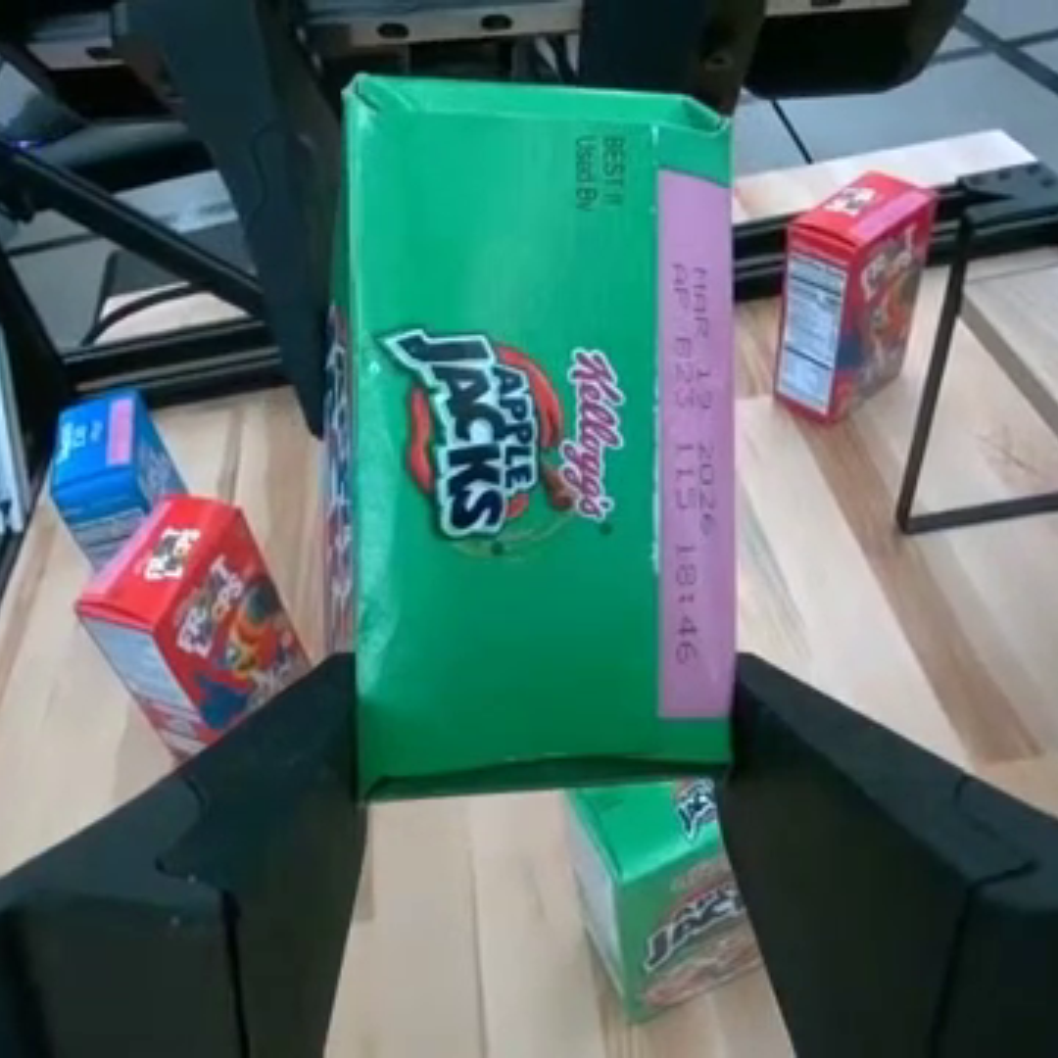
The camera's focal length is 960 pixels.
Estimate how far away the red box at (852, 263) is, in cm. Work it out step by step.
Real size ≈ 13.5 cm
Edges: (822, 418), (870, 176)
Size in the image = sqrt((870 - 822)^2 + (418 - 176)^2) = 247 px
Distance = focal length * real size / size in the image = 960 * 13.5 / 247 = 52.5 cm
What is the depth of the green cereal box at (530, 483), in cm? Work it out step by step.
Real size ≈ 6.5 cm
Edges: (530, 86), (530, 783)
Size in the image = 783 - 86 = 697 px
Distance = focal length * real size / size in the image = 960 * 6.5 / 697 = 9.0 cm
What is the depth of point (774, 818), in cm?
8.4
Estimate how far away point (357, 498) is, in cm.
8.9
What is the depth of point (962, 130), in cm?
256.2
